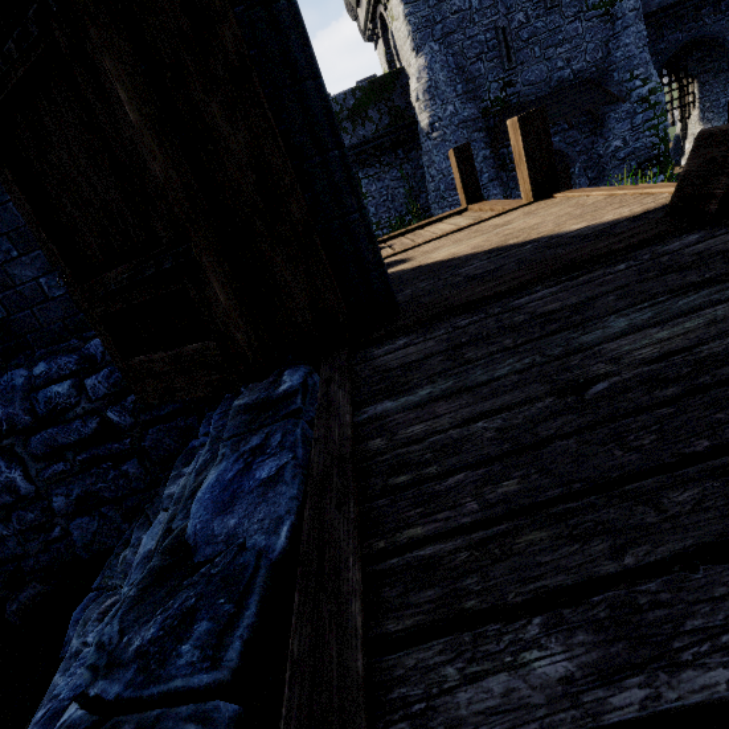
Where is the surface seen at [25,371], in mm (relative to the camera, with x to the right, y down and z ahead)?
(-2754, 59, 3405)

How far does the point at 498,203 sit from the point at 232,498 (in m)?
6.62

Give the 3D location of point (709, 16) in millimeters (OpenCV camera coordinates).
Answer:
(18248, -18344, 23098)

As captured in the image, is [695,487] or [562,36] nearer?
[695,487]

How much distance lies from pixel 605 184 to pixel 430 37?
1131 centimetres

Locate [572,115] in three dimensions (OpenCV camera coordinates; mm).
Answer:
(9843, -11749, 20502)

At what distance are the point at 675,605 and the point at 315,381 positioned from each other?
1.81 meters

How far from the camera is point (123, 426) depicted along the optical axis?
3.26 metres

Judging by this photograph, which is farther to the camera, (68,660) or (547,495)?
(68,660)

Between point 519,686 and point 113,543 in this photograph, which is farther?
point 113,543

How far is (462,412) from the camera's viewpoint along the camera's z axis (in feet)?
4.97

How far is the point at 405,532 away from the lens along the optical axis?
3.56 feet

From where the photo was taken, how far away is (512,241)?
373 cm

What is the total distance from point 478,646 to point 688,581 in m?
0.39

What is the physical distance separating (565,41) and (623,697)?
26.6 meters

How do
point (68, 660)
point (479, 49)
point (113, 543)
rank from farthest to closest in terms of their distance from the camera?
1. point (479, 49)
2. point (113, 543)
3. point (68, 660)

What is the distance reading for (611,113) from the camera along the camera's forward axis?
2111 centimetres

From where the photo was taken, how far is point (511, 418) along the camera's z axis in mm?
1376

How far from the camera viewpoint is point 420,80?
20285 millimetres

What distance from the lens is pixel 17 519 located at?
337cm

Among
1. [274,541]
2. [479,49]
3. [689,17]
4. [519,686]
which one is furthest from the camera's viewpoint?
[689,17]

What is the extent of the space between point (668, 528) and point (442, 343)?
1.40 metres

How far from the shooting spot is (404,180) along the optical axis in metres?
24.8
